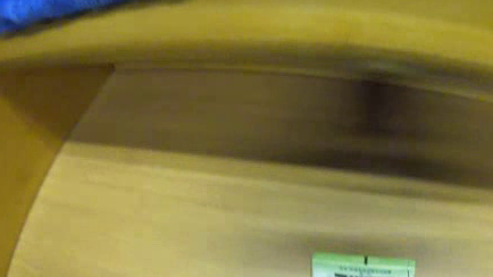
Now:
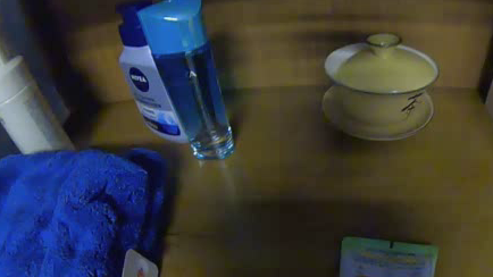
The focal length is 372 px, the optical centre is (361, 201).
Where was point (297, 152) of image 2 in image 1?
out of view
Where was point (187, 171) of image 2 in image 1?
out of view
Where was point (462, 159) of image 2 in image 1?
out of view
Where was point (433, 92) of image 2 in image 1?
out of view
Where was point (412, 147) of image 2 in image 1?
out of view
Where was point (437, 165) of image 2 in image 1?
out of view
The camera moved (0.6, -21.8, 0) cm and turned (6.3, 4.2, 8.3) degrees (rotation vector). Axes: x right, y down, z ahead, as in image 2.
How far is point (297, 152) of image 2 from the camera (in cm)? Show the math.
In image 1: out of view, so can't triangulate
Estimated depth ≈ 29.0 cm
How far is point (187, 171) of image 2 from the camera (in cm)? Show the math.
In image 1: out of view, so can't triangulate
Estimated depth ≈ 27.3 cm
